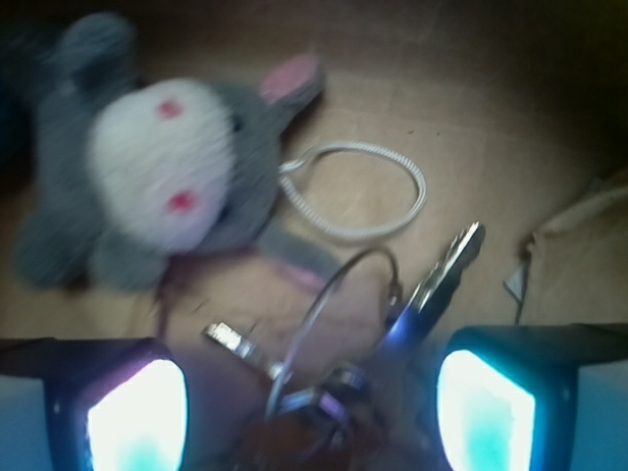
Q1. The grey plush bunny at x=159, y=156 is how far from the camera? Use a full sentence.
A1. The grey plush bunny at x=159, y=156 sits 54 mm from the camera.

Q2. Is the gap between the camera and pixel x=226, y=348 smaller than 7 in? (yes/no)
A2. Yes.

